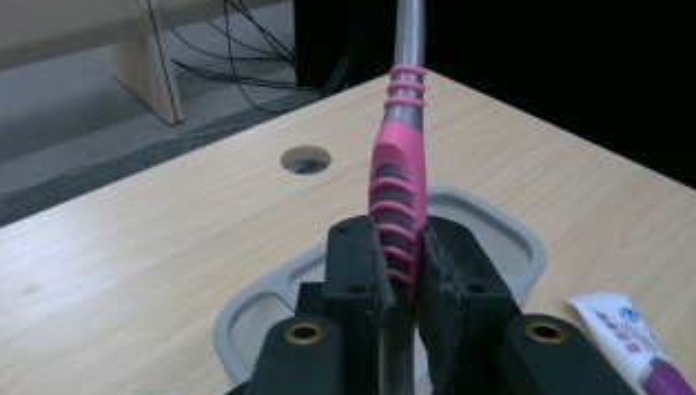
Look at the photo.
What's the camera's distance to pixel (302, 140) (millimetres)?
512 millimetres
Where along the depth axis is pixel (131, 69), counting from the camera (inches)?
68.0 inches
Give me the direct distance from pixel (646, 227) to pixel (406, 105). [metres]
0.396 metres
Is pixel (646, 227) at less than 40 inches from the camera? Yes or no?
Yes
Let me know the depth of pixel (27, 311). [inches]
13.0 inches
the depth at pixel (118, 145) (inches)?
62.9 inches
